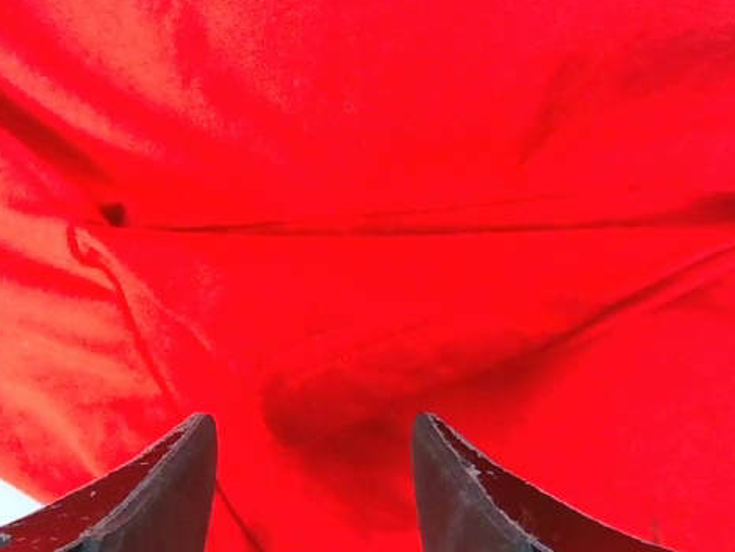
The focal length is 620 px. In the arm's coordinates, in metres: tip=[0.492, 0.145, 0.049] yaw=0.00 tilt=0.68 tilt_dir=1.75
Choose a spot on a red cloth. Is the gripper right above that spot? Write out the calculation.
Red cloth: pixel (513, 202)
Where the gripper would land: (322, 405)
Gap right in the picture ≈ 0.047 m
Gap up in the picture ≈ 0.055 m
Picture right, in the arm's axes = (cos(yaw), sin(yaw)) = (cos(0.00), sin(0.00)) = (1.000, 0.000)
Picture up, in the arm's axes = (-sin(yaw), cos(yaw)) = (0.000, 1.000)
Move = gap right × picture right + gap up × picture up = 0.047 × (1.000, 0.000) + 0.055 × (0.000, 1.000) = (0.047, 0.055) m
Goal = tip + move = (0.492, 0.145) + (0.047, 0.055) = (0.539, 0.200) m
Length of the move = √(0.047² + 0.055²) = 0.072 m
Lined up (within 0.02 m)? 0.072 ≥ 0.02, so no
